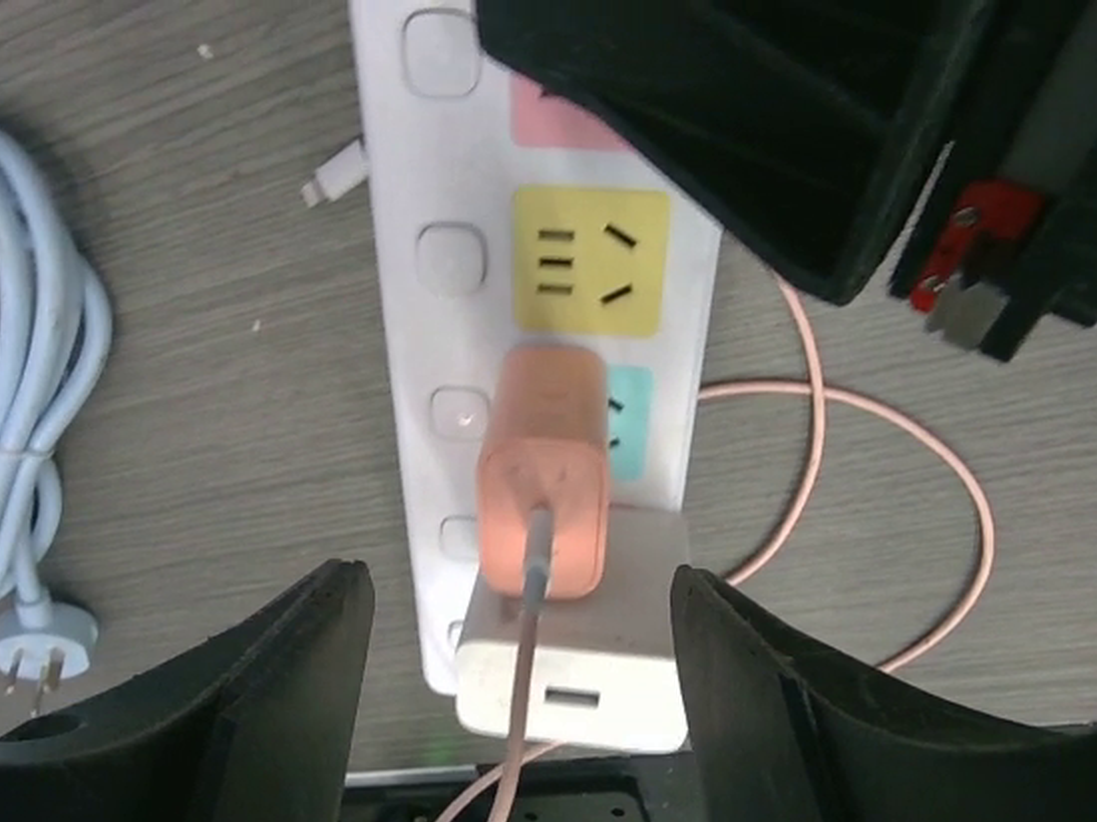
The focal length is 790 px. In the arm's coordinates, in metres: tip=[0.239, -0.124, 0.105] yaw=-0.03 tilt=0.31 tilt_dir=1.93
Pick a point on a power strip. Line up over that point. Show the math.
Power strip: pixel (419, 262)
Spot straight below the gripper: (521, 564)
Gap right in the picture: about -0.030 m
Gap up in the picture: about 0.040 m
Picture right, in the arm's axes = (cos(yaw), sin(yaw)) = (cos(-0.03), sin(-0.03)) = (1.000, -0.030)
Picture up, in the arm's axes = (-sin(yaw), cos(yaw)) = (0.030, 1.000)
Move = gap right * picture right + gap up * picture up = -0.030 * (1.000, -0.030) + 0.040 * (0.030, 1.000) = (-0.029, 0.041) m
New position = tip + move = (0.239, -0.124) + (-0.029, 0.041) = (0.210, -0.083) m
Distance to move = sqrt((-0.029)^2 + 0.041^2) = 0.050 m
Lined up to begin with (within 0.02 m)? 0.050 >= 0.02, so no
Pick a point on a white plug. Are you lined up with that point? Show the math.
White plug: pixel (565, 647)
Spot straight below the gripper: (521, 564)
Gap right in the picture: about 0.009 m
Gap up in the picture: about -0.026 m
Picture right, in the arm's axes = (cos(yaw), sin(yaw)) = (cos(-0.03), sin(-0.03)) = (1.000, -0.030)
Picture up, in the arm's axes = (-sin(yaw), cos(yaw)) = (0.030, 1.000)
Move = gap right * picture right + gap up * picture up = 0.009 * (1.000, -0.030) + (-0.026) * (0.030, 1.000) = (0.008, -0.026) m
New position = tip + move = (0.239, -0.124) + (0.008, -0.026) = (0.247, -0.150) m
Distance to move = sqrt(0.008^2 + (-0.026)^2) = 0.027 m
Lined up (within 0.02 m)? 0.027 >= 0.02, so no
